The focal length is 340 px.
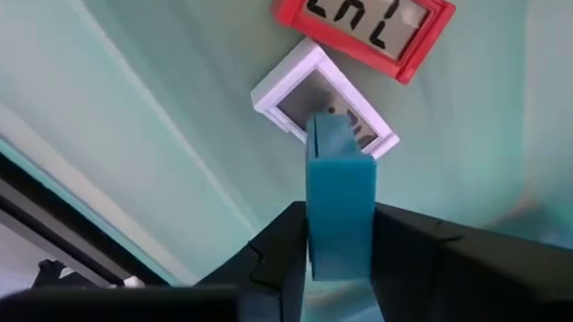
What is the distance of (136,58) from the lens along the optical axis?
133mm

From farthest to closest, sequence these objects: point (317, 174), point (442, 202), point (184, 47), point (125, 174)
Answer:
point (442, 202), point (125, 174), point (184, 47), point (317, 174)

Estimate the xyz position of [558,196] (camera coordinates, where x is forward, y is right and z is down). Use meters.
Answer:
(0.232, 0.197, 0.025)

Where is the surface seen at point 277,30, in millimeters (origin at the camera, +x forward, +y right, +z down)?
(136, -3, -52)

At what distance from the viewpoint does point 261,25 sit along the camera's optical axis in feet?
0.439

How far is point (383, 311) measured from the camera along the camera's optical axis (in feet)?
0.276

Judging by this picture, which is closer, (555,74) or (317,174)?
(317,174)

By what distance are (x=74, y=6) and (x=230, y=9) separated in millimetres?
53

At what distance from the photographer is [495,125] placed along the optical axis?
185 mm

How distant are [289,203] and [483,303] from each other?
14.8 centimetres

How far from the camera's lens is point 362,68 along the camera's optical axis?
0.151 meters

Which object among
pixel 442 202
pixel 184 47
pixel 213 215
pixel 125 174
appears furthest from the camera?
pixel 442 202

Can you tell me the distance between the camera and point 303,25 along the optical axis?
120 millimetres

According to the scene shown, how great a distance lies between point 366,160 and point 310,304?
0.194 m

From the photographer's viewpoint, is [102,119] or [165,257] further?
[165,257]

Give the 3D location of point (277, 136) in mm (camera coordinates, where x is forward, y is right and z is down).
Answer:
(164, -4, -12)

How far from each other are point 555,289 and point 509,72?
0.170 meters

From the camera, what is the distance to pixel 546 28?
157 millimetres

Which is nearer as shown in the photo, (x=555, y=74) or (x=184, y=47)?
(x=184, y=47)

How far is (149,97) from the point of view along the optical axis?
14.3cm

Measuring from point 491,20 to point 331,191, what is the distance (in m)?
0.129

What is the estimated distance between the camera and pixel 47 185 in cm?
15.8

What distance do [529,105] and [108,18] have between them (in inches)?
8.25
